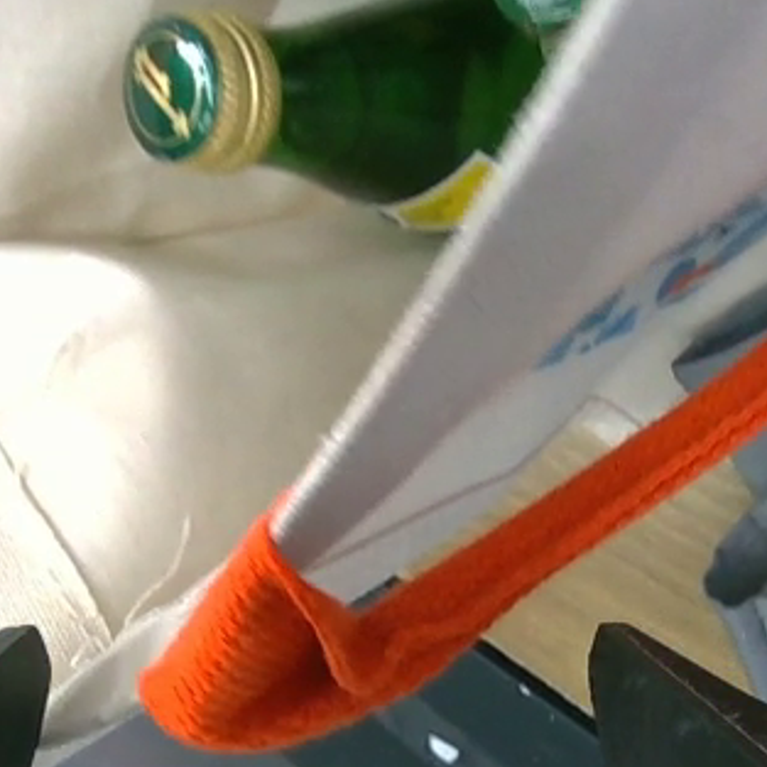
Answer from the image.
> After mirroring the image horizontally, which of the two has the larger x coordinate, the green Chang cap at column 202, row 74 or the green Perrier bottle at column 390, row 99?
The green Chang cap.
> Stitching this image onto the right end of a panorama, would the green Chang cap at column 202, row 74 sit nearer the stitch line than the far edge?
Yes.
